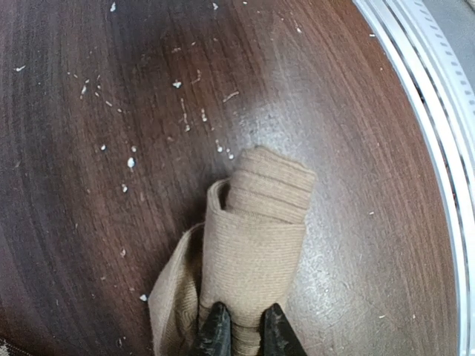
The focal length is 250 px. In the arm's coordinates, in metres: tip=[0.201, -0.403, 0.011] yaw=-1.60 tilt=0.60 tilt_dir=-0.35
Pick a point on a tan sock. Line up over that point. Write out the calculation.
Tan sock: at (256, 237)
Spot straight below the gripper: (246, 315)
Offset right in the image ≈ -0.001 m
Offset up in the image ≈ 0.034 m
Image right, in the arm's axes = (cos(yaw), sin(yaw)) = (cos(-1.60), sin(-1.60)) = (-0.029, -1.000)
Image up, in the arm's axes = (-sin(yaw), cos(yaw)) = (1.000, -0.029)
Move = offset right * image right + offset up * image up = -0.001 * (-0.029, -1.000) + 0.034 * (1.000, -0.029) = (0.034, 0.000) m
Target = tip + move = (0.201, -0.403) + (0.034, 0.000) = (0.235, -0.403) m
Length of the move = sqrt(0.034^2 + 0.000^2) = 0.034 m
Lined up before the move (within 0.02 m)? 0.034 >= 0.02, so no
